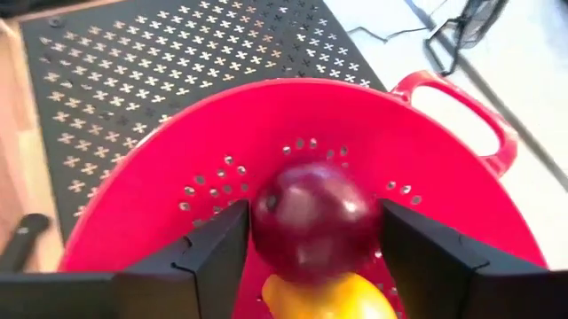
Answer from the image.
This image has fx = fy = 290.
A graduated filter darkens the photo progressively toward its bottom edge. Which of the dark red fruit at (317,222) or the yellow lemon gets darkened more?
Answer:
the yellow lemon
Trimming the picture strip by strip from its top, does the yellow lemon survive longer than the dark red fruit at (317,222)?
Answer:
yes
